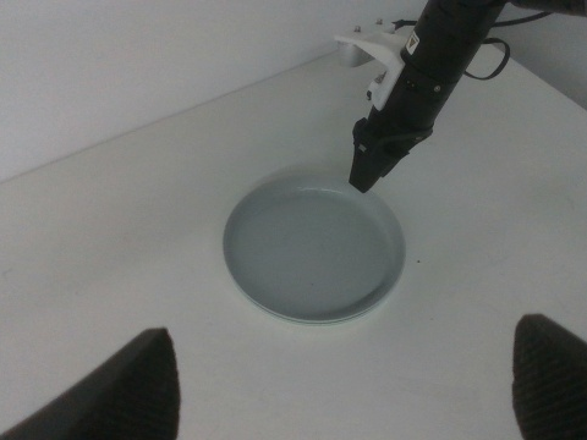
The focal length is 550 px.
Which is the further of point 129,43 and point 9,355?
point 129,43

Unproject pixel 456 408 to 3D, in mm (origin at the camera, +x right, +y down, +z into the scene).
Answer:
(146, 169, 489)

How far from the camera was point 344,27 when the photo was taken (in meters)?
0.776

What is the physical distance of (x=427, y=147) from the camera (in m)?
0.707

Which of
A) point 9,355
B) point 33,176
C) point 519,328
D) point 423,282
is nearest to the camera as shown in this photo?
point 519,328

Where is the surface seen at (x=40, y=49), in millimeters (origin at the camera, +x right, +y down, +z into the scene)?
(-246, -167, 563)

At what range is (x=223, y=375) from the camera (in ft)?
1.671

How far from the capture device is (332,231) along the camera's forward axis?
0.621 metres

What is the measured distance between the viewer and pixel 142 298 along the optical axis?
22.04 inches

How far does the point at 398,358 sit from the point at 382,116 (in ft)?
0.745

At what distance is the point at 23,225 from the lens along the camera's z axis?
2.019 feet

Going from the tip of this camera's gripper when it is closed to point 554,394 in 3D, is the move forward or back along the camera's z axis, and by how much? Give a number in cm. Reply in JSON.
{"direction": "back", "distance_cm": 2.2}

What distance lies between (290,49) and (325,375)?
44.6 cm

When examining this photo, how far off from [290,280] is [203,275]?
9.0 cm

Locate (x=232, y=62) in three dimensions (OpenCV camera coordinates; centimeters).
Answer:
(-7.6, -19.9, 71.1)

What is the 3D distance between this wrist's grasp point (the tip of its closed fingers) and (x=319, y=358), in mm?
413

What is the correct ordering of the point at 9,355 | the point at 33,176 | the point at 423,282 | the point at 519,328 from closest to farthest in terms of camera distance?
the point at 519,328 → the point at 9,355 → the point at 423,282 → the point at 33,176

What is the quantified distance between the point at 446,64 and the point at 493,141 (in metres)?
0.301

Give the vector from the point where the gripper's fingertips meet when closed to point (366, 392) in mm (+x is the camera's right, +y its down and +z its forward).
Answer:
(54, 126, 380)

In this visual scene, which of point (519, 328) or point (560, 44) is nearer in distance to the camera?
point (519, 328)

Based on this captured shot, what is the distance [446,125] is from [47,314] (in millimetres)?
526

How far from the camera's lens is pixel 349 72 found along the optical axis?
0.811m

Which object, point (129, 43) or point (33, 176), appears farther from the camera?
point (33, 176)

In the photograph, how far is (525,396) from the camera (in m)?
0.110

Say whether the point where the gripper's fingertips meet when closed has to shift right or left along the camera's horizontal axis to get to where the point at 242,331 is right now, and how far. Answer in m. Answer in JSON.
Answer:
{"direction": "left", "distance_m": 0.061}

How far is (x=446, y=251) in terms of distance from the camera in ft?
1.970

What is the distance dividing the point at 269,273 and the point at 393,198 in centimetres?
17.8
